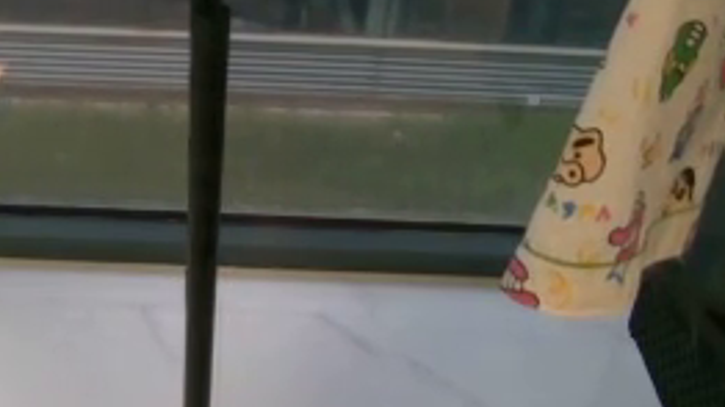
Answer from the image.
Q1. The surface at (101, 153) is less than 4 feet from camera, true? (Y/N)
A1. N.

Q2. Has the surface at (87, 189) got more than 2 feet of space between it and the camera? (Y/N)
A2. Y.

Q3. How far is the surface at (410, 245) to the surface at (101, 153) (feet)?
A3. 1.8

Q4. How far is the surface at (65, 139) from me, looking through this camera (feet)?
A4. 4.8

